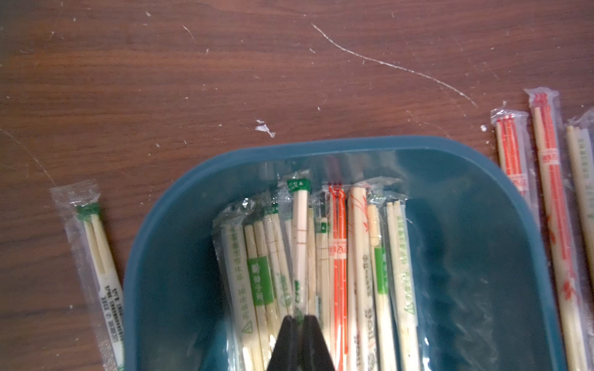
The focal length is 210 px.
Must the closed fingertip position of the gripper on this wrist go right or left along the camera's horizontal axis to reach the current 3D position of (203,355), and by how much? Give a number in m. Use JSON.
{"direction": "left", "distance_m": 0.051}

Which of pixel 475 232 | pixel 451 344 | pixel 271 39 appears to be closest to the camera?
pixel 475 232

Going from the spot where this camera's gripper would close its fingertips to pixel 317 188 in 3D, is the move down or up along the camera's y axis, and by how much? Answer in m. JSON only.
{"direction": "up", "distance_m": 0.056}

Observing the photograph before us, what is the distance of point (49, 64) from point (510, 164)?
0.33m

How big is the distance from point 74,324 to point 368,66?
0.834 feet

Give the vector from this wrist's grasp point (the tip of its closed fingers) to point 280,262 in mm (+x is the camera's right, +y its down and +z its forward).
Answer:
(-10, -17, 22)

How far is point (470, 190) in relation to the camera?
0.319ft

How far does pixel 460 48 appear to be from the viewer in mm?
166

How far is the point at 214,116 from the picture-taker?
5.73 inches

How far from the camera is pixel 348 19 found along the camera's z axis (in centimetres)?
16.0

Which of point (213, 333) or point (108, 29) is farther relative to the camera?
point (108, 29)

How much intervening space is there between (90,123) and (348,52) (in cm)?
18.6

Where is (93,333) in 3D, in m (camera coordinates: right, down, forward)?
(-0.126, 0.077, 0.128)

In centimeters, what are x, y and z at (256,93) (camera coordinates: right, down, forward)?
(-2.9, -7.0, 14.9)

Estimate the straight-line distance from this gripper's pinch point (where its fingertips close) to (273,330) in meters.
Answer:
0.03

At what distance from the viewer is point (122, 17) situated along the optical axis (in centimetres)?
14.6

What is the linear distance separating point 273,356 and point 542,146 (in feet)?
0.77

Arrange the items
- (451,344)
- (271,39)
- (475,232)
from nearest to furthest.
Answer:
(475,232), (451,344), (271,39)

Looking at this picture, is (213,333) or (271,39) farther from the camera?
(271,39)

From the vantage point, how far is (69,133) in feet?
0.45

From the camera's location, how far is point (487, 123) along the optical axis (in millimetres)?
162

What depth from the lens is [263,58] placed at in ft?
0.50

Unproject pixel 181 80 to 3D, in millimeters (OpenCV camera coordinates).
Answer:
(-81, -78, 146)

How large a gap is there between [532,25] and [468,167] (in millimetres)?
192

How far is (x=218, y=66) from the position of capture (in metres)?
0.15

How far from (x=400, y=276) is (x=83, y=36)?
0.26m
